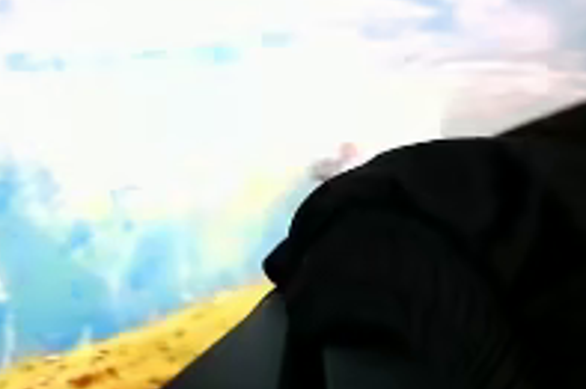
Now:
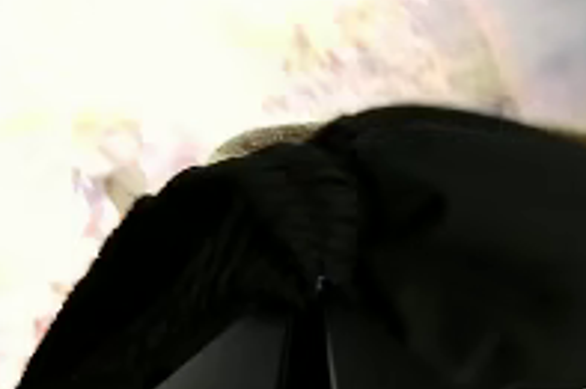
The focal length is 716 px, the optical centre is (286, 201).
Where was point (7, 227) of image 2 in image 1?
[161, 102]
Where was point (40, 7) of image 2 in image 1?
out of view
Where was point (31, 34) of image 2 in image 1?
out of view
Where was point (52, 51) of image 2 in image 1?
out of view
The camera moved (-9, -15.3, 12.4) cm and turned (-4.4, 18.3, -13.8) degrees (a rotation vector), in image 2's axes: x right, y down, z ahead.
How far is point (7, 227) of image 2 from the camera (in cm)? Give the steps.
In image 1: (161, 102)
Lens distortion: small
Corrected for the turn = (161, 102) rotated by (4.4, -18.3, 13.8) degrees = (-60, -30)
Disparity in y = -30 − 227 = -257 px
Pixels from centre = -30 − 201 = -231 px
Depth = (focal length × move down − pixels from centre × move ahead) ÷ disparity = (716 × (-15.3) − (-231) × 12.4) ÷ (-257) = (-10954.8 − (-2864.4)) ÷ (-257) = -8090.4 ÷ (-257) = 31.5 cm
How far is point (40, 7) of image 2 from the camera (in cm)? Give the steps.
In image 1: out of view, so can't triangulate
Depth ≈ 33.1 cm
